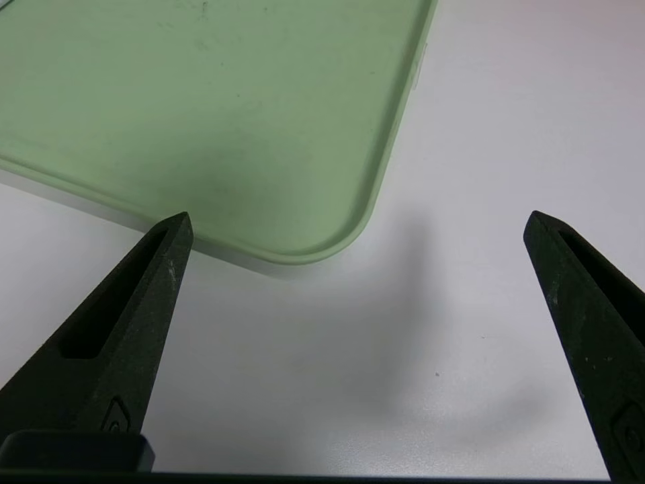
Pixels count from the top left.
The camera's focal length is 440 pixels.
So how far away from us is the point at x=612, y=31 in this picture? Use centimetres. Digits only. 24.2
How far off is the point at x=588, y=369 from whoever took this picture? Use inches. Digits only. 3.5
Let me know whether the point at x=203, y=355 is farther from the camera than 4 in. Yep
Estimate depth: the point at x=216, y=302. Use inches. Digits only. 6.9
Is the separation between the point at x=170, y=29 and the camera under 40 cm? Yep
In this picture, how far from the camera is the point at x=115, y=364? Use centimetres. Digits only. 7.3
